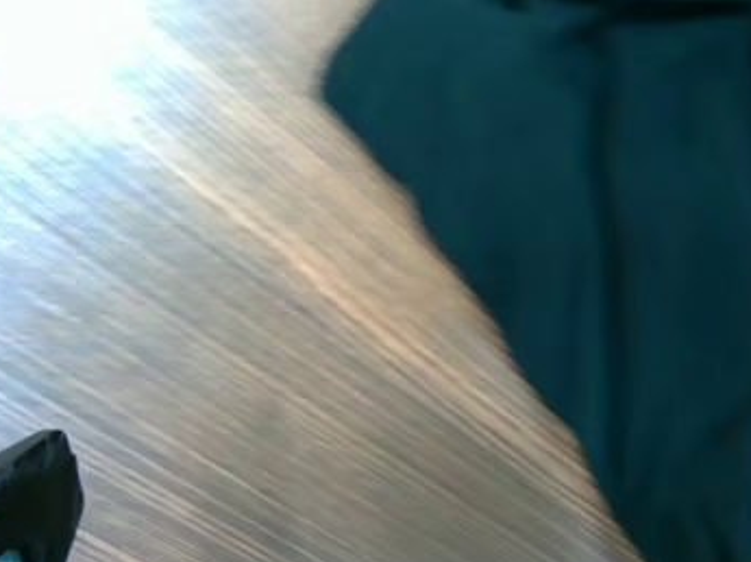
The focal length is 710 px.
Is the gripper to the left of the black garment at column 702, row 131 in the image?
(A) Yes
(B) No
A
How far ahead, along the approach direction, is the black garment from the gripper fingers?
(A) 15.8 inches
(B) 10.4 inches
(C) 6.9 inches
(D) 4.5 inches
C
